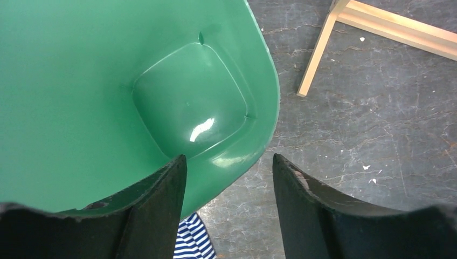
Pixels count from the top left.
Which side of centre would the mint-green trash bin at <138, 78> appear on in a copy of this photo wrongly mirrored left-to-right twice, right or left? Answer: left
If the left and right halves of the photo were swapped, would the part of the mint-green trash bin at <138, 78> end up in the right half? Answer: yes
